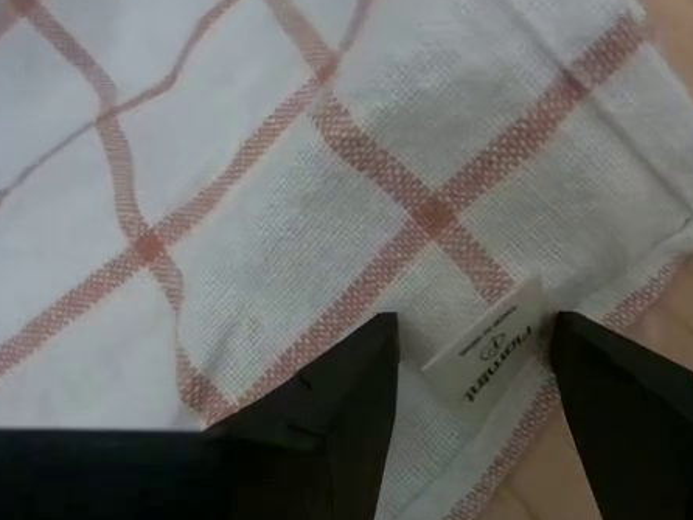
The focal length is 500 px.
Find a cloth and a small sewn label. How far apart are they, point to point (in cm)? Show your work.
Cloth: at (148, 114), depth: about 15.1 cm
Small sewn label: at (471, 370), depth: about 10.6 cm
Offset across the image: about 11.4 cm
Depth offset = 15.1 - 10.6 = 4.5 cm
Straight-line distance = sqrt(offset across the image^2 + depth offset^2) = sqrt(11.4^2 + 4.5^2) = 12.3 cm
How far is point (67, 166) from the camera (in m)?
0.153
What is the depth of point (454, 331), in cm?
10.8
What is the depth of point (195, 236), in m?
0.127
